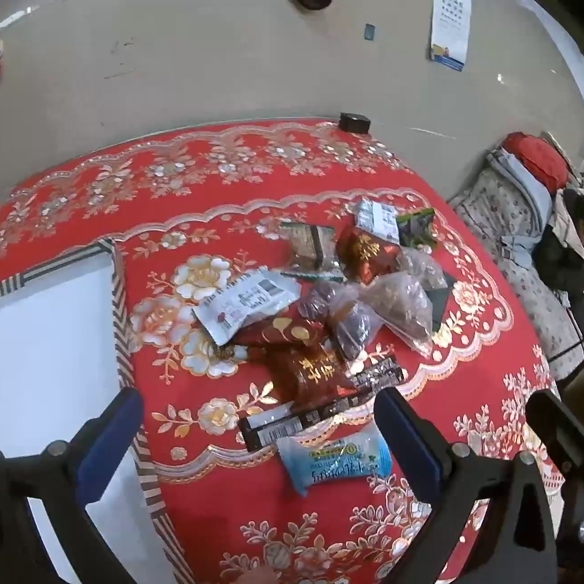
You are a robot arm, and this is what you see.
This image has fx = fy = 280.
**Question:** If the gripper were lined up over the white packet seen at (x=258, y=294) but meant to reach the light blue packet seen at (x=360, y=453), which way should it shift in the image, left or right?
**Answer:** right

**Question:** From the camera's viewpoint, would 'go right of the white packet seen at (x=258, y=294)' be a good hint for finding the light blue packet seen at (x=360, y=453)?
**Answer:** yes

